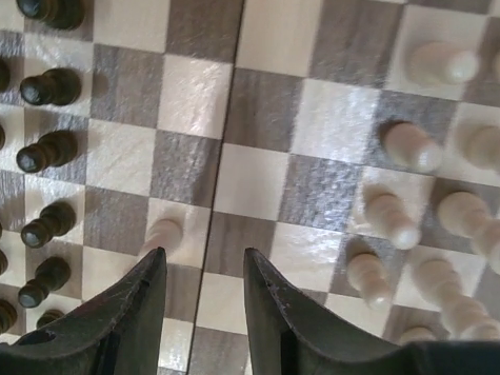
Q: From the camera's view, does the gripper sit left or right of the board near <240, 68>?
A: left
Q: If we drive the gripper forward 0.1 m, do the fingertips go past the point where they'd be even with the board near <240, 68>?
A: yes
